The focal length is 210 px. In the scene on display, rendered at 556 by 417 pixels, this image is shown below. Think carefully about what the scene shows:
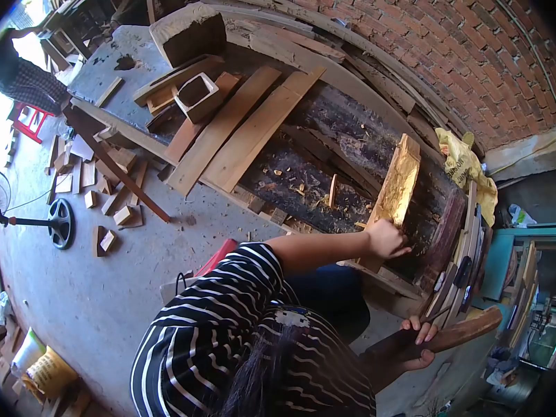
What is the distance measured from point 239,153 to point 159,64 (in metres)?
0.452

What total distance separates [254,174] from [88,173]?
4.489 feet

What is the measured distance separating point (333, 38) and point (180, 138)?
1.165 m

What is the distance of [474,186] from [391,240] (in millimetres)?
549

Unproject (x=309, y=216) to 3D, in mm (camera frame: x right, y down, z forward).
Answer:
(76, 19, 510)

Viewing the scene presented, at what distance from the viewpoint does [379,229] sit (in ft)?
1.428

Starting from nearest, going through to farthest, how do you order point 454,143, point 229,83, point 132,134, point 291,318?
point 291,318 → point 229,83 → point 132,134 → point 454,143

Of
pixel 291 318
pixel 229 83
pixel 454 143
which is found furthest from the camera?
pixel 454 143

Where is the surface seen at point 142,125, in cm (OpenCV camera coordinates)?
(-38.1, -23.5, 48.3)

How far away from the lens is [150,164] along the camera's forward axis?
110.3 centimetres

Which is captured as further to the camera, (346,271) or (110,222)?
(110,222)

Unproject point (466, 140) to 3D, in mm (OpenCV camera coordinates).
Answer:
(1319, -470, 989)

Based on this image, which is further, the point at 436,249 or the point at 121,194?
the point at 121,194

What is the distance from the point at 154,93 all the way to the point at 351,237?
2.034ft

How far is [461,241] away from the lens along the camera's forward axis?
1.786 feet

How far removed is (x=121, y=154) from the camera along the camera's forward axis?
1.005m

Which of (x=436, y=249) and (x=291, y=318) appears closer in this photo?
(x=291, y=318)

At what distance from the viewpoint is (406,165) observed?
521 millimetres

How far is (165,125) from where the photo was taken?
0.486 metres

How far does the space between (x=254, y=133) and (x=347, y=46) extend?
105.2 centimetres

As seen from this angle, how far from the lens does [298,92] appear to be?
51.3cm

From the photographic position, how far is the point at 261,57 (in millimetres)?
538

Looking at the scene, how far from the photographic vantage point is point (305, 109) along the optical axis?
0.531m
